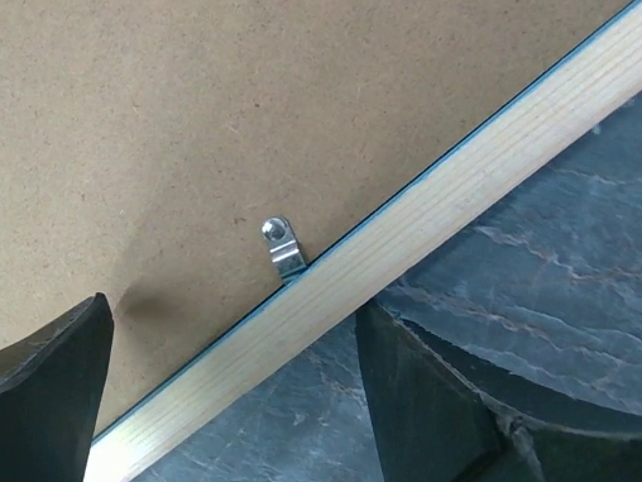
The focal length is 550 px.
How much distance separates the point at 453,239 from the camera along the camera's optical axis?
0.153 metres

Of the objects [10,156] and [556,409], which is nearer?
[556,409]

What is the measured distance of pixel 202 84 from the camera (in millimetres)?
147

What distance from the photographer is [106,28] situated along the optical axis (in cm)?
14.6

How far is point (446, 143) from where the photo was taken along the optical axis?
14.7 centimetres

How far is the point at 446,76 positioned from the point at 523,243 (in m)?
0.048

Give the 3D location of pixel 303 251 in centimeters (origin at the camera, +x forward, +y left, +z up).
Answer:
(15.3, 0.5, -0.3)

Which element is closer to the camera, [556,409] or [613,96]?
[556,409]

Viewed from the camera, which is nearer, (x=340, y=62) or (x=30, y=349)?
(x=30, y=349)

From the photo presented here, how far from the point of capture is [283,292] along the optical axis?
0.493 feet

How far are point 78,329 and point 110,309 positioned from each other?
1.73 inches

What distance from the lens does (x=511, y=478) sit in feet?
0.231

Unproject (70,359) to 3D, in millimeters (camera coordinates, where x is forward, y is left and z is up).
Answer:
(108, 52, -25)

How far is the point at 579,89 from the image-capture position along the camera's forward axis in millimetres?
140

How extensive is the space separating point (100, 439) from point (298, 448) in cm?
6.1

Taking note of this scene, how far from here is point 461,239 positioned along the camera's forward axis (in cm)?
15.2

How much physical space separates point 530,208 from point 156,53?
0.353ft

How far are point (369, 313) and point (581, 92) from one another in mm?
73

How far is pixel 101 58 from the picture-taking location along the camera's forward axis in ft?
0.482

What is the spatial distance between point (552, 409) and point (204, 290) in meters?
0.101

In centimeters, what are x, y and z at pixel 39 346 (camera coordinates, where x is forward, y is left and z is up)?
(9.8, 5.4, -2.0)
